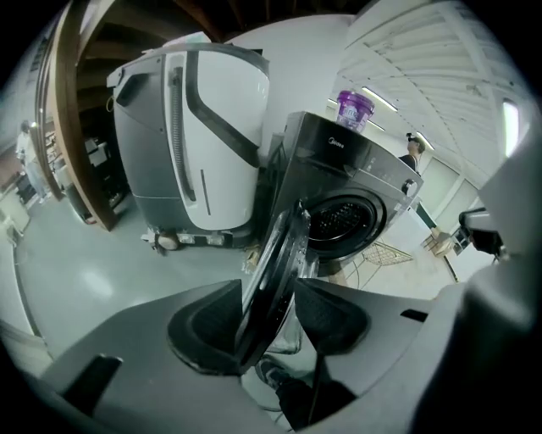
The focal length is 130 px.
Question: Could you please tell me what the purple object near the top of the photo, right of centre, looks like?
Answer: A purple tub or bucket

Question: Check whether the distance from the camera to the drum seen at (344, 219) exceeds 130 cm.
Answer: No.

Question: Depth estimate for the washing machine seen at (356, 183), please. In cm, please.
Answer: 36.1 cm.

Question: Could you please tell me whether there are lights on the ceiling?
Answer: Yes, there are lights on the ceiling.

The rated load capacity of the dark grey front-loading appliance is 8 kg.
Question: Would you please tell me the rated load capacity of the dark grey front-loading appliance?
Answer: Its rated load capacity is 8 kg.

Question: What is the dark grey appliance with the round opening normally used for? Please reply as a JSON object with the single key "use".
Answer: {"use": "washing clothes"}

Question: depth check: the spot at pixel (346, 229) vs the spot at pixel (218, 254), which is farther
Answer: The spot at pixel (218, 254).

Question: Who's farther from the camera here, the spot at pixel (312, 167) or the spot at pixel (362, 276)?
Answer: The spot at pixel (362, 276).

